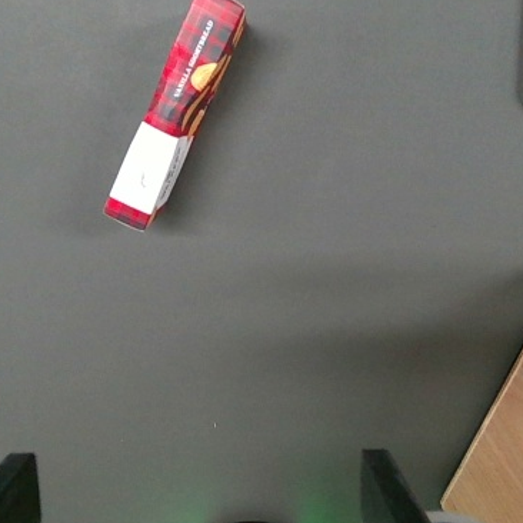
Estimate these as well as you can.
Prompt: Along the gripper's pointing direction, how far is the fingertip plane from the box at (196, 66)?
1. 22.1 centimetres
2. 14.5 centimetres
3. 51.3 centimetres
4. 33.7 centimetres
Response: 4. 33.7 centimetres

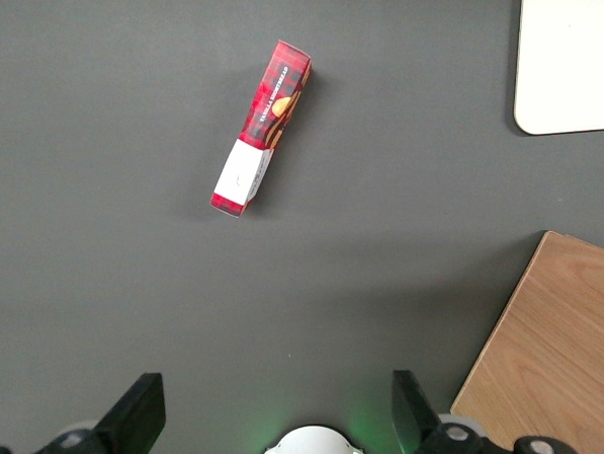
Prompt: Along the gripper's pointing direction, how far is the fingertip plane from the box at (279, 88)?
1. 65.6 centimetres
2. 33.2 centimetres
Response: 2. 33.2 centimetres

